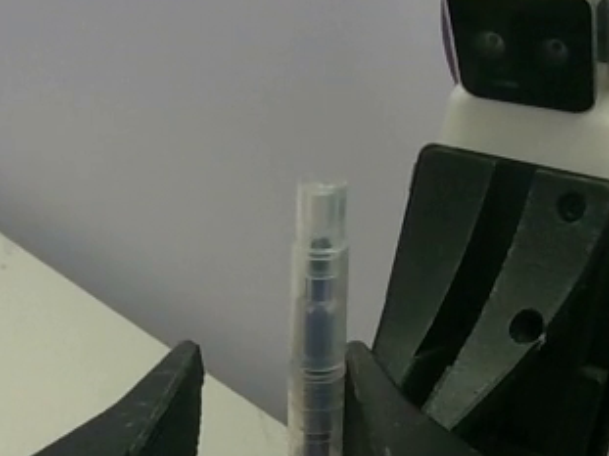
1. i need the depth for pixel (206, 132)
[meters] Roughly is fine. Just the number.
0.81
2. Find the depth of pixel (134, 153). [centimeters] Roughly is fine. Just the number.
83
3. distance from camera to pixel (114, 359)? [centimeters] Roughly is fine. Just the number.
75
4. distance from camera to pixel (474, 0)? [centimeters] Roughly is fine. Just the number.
21
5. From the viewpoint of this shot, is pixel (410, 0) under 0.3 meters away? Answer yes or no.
No
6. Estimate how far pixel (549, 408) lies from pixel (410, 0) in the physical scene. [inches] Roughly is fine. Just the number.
23
